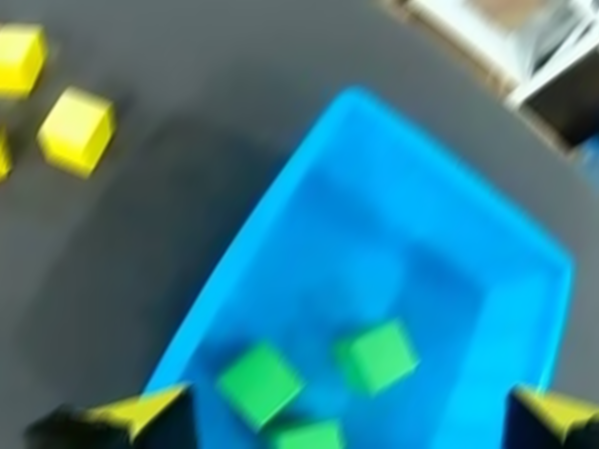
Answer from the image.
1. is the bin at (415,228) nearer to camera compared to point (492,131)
Yes
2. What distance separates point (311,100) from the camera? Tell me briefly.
28.5 cm or so.
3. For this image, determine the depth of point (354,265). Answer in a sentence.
The depth is 24.9 cm.
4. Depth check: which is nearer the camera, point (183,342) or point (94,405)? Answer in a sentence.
Point (183,342) is nearer the lens.
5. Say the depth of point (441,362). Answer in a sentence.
It's about 24.3 cm away.
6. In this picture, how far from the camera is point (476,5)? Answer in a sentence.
Its depth is about 130.7 cm.
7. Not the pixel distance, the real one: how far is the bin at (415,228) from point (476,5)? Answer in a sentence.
It comes to 142.6 cm.
